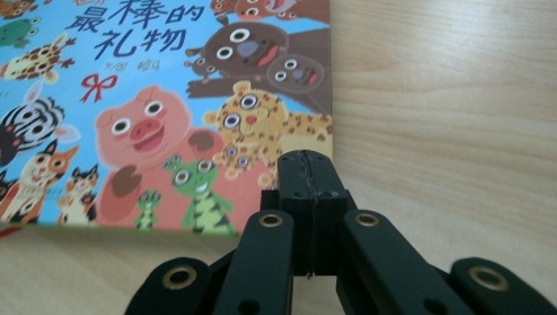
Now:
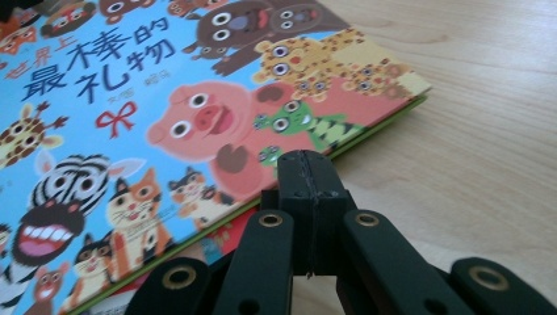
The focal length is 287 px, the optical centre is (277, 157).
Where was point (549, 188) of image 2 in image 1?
[408, 33]
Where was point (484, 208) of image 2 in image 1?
[372, 49]
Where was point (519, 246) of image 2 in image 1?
[392, 63]
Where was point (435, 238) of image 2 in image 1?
[343, 68]
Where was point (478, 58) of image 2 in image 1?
out of view
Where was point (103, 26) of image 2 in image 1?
out of view
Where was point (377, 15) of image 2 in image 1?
out of view
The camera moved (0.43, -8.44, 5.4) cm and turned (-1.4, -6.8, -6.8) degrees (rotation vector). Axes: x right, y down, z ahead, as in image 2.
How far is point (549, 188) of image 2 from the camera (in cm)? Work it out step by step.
Same point in image 1: (408, 33)
Lens distortion: small
Without the rotation = (408, 33) rotated by (1.4, 6.8, 6.8) degrees = (469, 36)
Parallax in y = 36 - 188 = -152 px
Pixels from centre = 36 - 157 = -121 px
Depth = (focal length * move down - pixels from centre * move ahead) / parallax = (287 * (-8.44) - (-121) * 5.4) / (-152) = (-2422.28 - (-653.4)) / (-152) = -1768.88 / (-152) = 11.6 cm
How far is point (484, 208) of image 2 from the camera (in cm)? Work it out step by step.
Same point in image 1: (372, 49)
Lens distortion: small
Without the rotation = (372, 49) rotated by (1.4, 6.8, 6.8) degrees = (426, 50)
Parallax in y = 50 - 208 = -158 px
Pixels from centre = 50 - 157 = -107 px
Depth = (focal length * move down - pixels from centre * move ahead) / parallax = (287 * (-8.44) - (-107) * 5.4) / (-158) = (-2422.28 - (-577.8)) / (-158) = -1844.48 / (-158) = 11.7 cm
